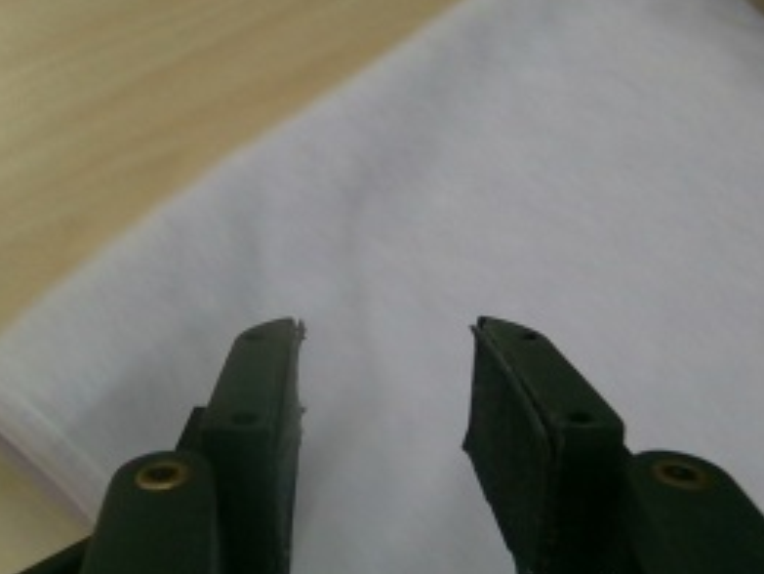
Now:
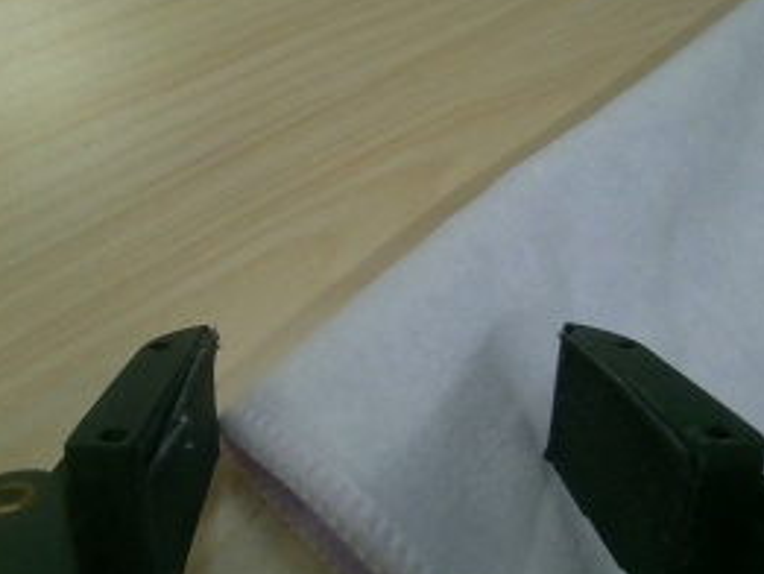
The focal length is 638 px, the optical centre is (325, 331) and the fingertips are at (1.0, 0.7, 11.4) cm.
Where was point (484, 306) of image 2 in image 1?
[176, 270]
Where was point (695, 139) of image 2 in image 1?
[384, 125]
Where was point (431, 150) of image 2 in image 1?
[165, 146]
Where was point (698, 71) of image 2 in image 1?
[390, 70]
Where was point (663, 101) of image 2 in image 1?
[355, 95]
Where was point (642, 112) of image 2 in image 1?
[335, 105]
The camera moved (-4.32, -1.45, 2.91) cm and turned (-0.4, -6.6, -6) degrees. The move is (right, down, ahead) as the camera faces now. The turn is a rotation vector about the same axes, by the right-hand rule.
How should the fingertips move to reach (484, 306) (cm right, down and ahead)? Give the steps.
In image 1: (176, 270)
Lens distortion: small
Without the rotation = (176, 270) rotated by (0.4, 6.6, 6) degrees = (259, 256)
Shift in x = 259 - 484 = -225 px
Pixels from centre = 259 - 325 = -66 px
Depth = (focal length × move right - pixels from centre × move ahead) / shift = (638 × (-4.32) - (-66) × 2.91) / (-225) = (-2756.16 - (-192.06)) / (-225) = -2564.1 / (-225) = 11.4 cm
Right of the camera = (x - centre x) × depth / focal length = (484 - 325) × 11.4 / 638 = 2.8 cm
Down from the camera = (y - centre y) × depth / focal length = (306 - 331) × 11.4 / 638 = -0.4 cm
Offset = (right, down, depth) - fingertips = (2.8, -0.4, 11.4) - (1.0, 0.7, 11.4) = (1.8, -1.1, 0.0) cm
Between the fingers? maybe
